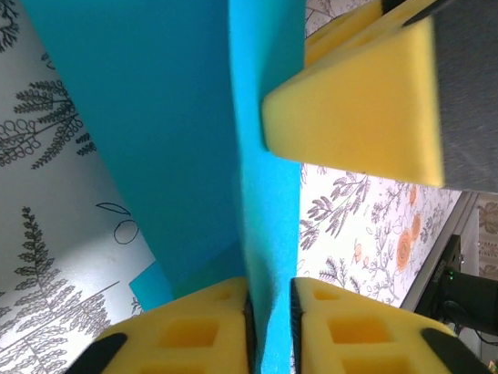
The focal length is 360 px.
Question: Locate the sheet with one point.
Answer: 145,80

